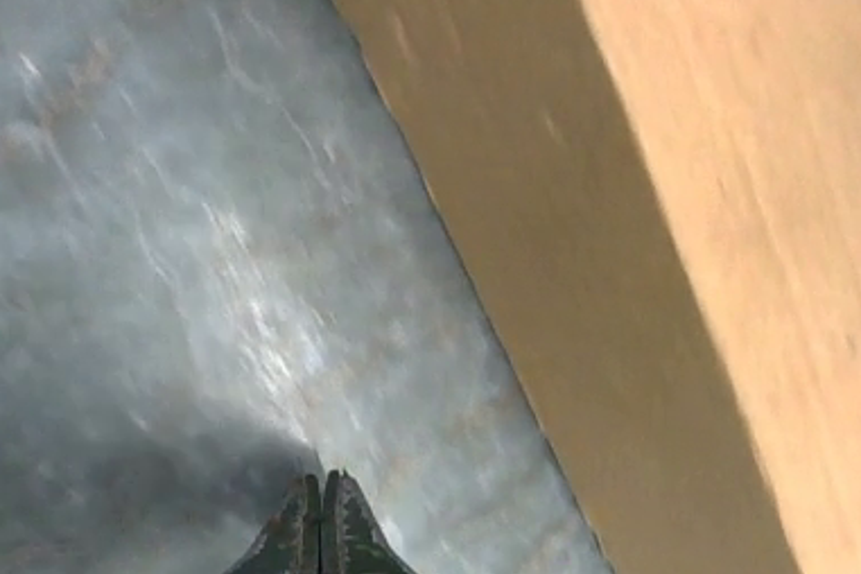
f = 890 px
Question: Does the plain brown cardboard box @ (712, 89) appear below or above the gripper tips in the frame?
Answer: above

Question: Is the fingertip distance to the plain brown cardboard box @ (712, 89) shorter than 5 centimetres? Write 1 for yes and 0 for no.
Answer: 0

